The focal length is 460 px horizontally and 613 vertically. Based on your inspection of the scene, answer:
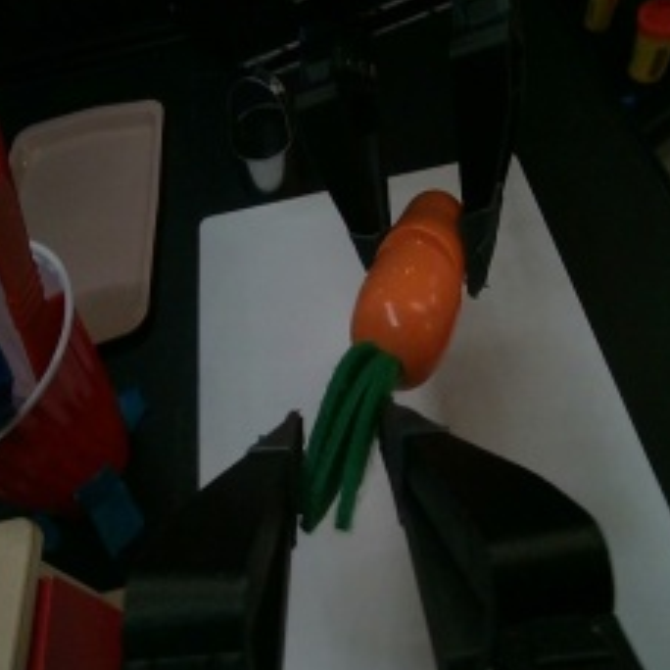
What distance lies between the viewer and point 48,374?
209 mm

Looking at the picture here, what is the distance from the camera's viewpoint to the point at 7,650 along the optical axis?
0.522 ft

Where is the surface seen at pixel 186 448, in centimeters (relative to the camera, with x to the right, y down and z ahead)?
(-10.1, 5.8, 31.2)

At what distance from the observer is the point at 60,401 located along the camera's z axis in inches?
8.72

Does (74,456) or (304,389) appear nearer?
(74,456)

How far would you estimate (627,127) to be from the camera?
0.411 meters

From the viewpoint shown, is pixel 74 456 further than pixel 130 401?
No

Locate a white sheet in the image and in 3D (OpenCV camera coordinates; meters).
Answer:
(542, 418), at (0.137, 0.042, 0.302)

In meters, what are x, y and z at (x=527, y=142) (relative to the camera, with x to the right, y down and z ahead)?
(0.171, -0.128, 0.412)

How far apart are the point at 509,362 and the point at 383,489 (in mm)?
113

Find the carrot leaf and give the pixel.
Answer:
(345,448)

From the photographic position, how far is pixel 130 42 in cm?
52.8

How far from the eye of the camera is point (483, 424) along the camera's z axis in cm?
30.3

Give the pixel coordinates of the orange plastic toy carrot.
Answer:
[409, 289]

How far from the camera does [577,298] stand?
0.340 meters

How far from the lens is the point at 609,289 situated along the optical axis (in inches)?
13.46

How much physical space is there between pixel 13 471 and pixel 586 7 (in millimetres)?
951

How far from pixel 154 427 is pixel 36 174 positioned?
261 mm

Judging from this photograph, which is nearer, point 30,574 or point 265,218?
point 30,574

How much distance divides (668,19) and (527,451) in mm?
699
